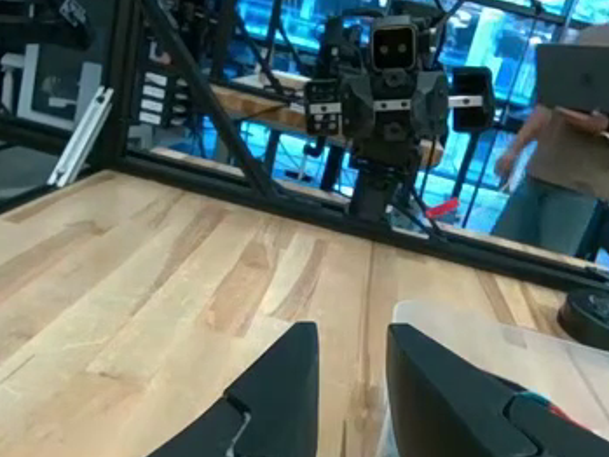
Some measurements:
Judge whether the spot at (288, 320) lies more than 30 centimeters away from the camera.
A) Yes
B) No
A
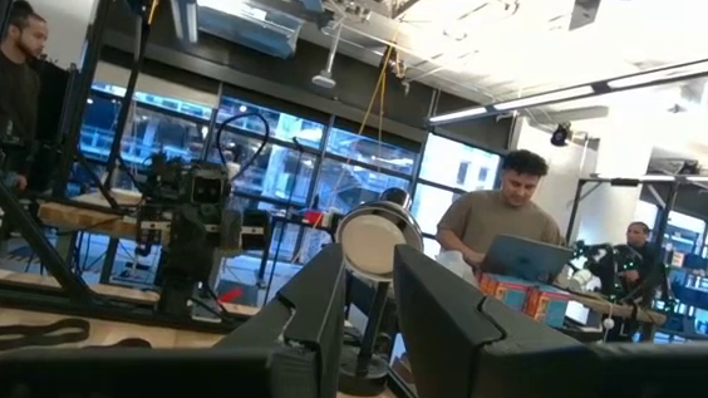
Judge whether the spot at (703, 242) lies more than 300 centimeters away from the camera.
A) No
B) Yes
B
